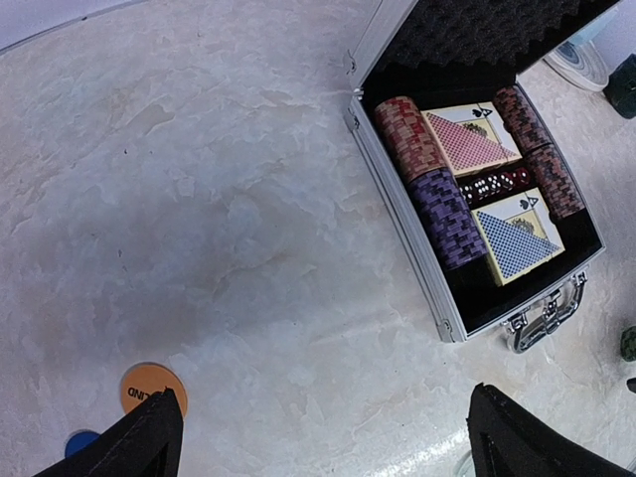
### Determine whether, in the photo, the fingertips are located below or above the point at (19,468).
In the photo, the fingertips are above the point at (19,468).

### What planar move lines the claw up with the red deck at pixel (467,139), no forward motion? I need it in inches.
Shift it 5.1 inches right and 1.7 inches up.

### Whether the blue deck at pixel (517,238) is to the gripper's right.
Yes.

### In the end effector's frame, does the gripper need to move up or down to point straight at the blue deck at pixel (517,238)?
It's down.

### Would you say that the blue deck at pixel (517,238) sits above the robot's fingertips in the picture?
Yes.

